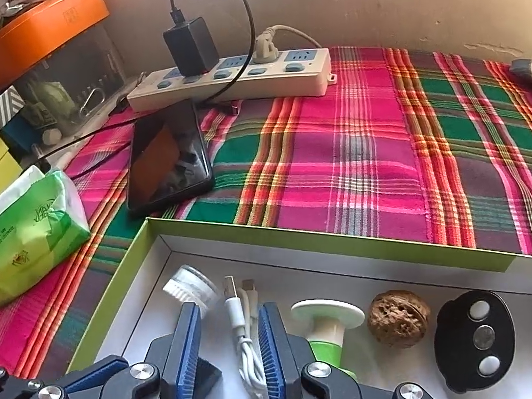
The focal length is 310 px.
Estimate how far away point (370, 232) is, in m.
0.167
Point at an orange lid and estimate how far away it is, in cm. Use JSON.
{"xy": [39, 30], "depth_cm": 28.4}
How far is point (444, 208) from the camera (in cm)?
15.8
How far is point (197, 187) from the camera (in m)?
0.228
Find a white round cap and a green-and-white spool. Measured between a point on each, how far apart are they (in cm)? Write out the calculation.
White round cap: pixel (191, 290), depth ≈ 15.1 cm
Green-and-white spool: pixel (326, 324), depth ≈ 12.0 cm
Offset in the image plane ≈ 6.0 cm
Depth offset = 15.1 - 12.0 = 3.1 cm
Total distance = √(offset in the image plane² + depth offset²) = √(6.0² + 3.1²) = 6.8 cm
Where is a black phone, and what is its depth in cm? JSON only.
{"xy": [169, 160], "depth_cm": 25.7}
